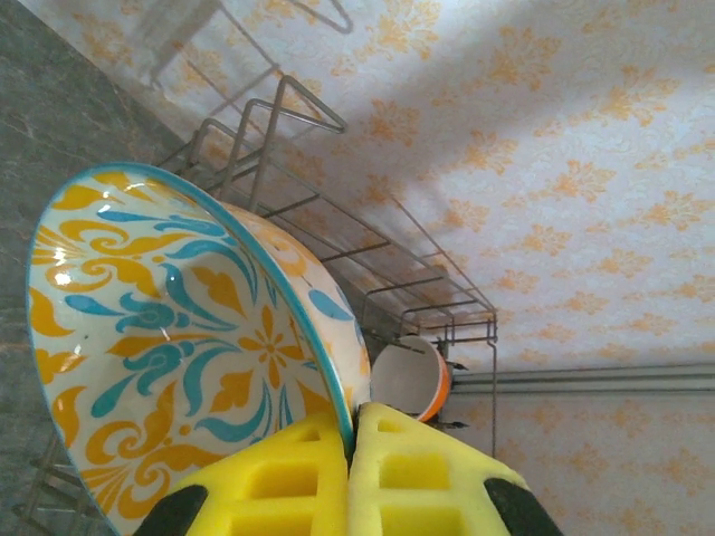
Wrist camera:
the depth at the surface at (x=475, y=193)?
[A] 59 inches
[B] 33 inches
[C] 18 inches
[C] 18 inches
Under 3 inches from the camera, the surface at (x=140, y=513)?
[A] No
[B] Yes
[A] No
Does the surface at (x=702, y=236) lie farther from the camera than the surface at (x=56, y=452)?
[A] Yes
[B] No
[A] Yes
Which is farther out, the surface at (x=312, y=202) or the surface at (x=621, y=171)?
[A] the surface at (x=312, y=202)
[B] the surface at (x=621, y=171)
[A] the surface at (x=312, y=202)
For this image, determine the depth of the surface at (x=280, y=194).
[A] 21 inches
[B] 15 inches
[A] 21 inches
